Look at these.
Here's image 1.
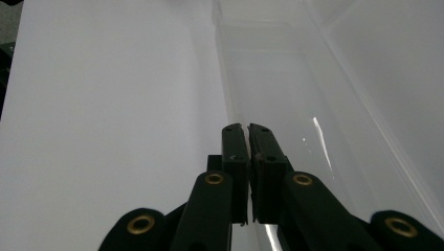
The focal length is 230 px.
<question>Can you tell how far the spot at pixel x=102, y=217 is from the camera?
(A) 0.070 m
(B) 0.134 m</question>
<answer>B</answer>
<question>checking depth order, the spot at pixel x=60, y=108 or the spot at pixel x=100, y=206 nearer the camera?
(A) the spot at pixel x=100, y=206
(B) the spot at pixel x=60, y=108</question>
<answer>A</answer>
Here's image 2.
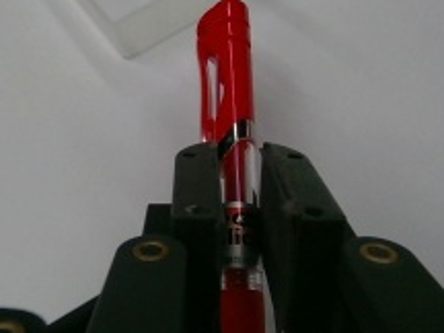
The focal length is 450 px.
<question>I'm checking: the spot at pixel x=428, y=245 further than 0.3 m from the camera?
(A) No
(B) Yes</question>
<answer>A</answer>
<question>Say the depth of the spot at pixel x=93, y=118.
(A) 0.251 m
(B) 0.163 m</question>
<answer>B</answer>
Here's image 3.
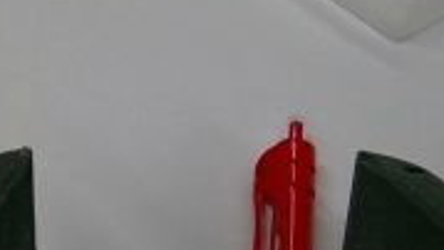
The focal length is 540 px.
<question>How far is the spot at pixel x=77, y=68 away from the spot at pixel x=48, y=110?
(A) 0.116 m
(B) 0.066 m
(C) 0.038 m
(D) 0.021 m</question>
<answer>D</answer>
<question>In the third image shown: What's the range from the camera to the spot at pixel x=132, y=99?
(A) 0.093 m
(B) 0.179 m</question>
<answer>B</answer>
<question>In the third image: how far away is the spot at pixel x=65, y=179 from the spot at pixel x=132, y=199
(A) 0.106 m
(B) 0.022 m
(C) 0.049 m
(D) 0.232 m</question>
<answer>B</answer>
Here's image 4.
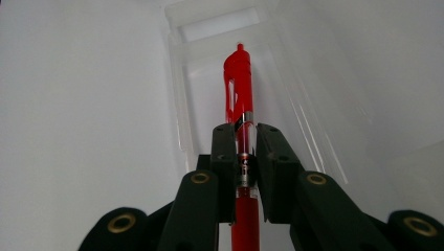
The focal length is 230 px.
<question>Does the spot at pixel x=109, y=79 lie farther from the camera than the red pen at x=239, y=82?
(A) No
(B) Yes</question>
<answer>B</answer>
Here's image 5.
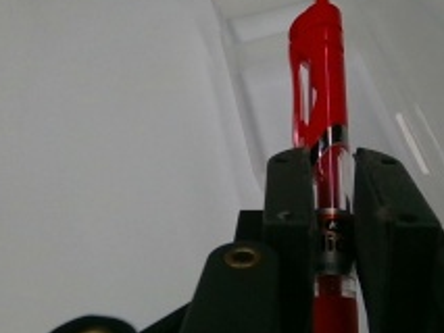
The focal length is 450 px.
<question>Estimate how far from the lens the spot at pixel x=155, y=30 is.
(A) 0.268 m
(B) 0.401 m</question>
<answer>A</answer>
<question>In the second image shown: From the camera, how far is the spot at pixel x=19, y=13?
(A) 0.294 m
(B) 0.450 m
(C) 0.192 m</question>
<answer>C</answer>
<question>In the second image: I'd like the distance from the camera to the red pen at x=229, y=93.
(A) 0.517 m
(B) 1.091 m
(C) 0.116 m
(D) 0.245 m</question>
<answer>C</answer>
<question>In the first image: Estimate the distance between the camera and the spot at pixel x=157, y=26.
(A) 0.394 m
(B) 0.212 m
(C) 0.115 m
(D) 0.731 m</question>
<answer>B</answer>
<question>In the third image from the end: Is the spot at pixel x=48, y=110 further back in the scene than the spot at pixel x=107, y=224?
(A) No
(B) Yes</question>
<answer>B</answer>
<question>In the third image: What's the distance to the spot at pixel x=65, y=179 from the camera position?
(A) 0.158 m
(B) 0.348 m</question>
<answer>A</answer>
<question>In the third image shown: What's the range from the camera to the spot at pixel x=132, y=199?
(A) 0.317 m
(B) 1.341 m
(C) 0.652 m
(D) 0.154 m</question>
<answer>D</answer>
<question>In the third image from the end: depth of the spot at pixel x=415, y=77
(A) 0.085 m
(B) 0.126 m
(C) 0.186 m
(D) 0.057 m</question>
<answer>C</answer>
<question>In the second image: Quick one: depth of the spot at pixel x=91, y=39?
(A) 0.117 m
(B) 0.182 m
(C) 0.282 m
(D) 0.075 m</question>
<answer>B</answer>
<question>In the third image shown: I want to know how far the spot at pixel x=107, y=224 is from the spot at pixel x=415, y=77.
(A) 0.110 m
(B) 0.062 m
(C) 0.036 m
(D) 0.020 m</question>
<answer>A</answer>
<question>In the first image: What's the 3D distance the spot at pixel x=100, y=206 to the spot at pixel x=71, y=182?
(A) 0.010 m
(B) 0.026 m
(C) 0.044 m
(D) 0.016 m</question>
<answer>B</answer>
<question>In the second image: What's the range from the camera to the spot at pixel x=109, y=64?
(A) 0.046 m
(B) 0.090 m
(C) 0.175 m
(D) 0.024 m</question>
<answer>C</answer>
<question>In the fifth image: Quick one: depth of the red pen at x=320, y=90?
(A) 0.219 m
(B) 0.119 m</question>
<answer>B</answer>
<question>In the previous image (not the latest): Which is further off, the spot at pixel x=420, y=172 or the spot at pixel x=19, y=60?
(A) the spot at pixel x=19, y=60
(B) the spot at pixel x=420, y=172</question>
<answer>A</answer>
